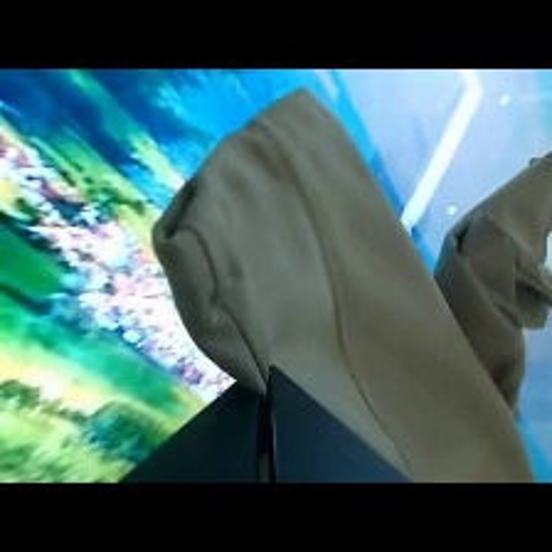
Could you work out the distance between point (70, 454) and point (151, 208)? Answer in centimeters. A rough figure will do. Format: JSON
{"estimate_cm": 11}
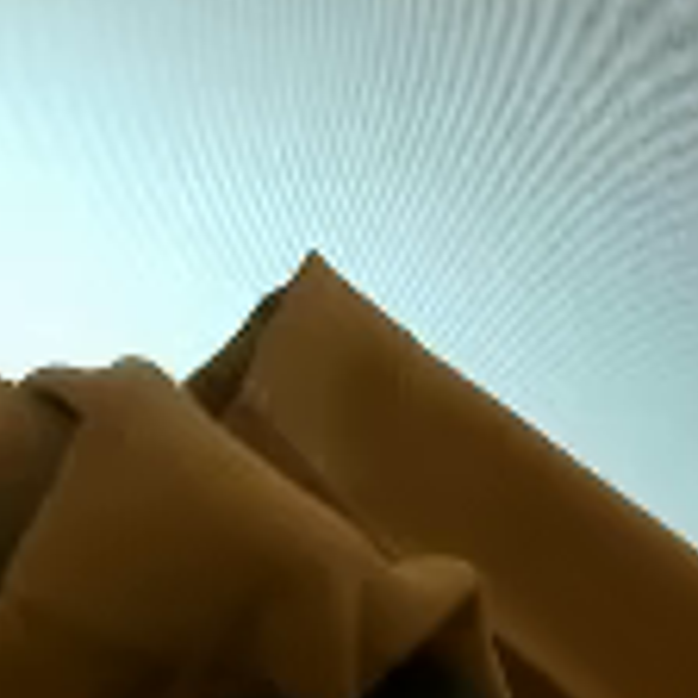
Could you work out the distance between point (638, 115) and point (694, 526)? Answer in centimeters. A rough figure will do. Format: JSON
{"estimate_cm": 9}
